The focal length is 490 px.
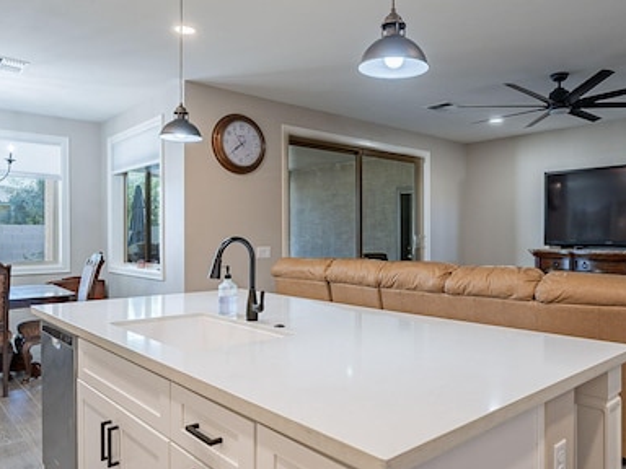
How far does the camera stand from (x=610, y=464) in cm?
145

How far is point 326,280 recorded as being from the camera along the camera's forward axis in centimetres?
365

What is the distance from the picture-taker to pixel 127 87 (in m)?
4.81

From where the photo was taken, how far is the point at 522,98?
4.98 m

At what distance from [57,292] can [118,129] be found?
7.10ft

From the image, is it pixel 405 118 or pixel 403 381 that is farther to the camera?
pixel 405 118

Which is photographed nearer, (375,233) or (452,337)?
(452,337)

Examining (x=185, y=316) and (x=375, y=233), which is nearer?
(x=185, y=316)

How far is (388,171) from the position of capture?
665cm

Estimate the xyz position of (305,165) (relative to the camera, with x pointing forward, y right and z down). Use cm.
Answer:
(571, -7, -81)

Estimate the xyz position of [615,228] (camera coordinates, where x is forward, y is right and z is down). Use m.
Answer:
(5.47, 3.53, -0.07)

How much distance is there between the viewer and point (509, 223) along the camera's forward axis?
6987 mm

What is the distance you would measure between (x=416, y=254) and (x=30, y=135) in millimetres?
4980

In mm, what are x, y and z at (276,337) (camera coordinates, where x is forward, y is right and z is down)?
(1752, -123, 365)

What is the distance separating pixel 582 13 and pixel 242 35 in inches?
89.8

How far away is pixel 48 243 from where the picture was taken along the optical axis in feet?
19.8

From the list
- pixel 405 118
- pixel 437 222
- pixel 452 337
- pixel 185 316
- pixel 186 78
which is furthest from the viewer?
pixel 437 222

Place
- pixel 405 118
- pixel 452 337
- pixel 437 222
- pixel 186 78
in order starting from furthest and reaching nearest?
pixel 437 222, pixel 405 118, pixel 186 78, pixel 452 337

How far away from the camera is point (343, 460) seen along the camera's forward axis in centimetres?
86

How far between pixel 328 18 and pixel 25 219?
14.7ft

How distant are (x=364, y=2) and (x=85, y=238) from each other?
15.2 feet

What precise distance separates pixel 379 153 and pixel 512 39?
3039mm

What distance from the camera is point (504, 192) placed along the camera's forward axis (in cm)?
706
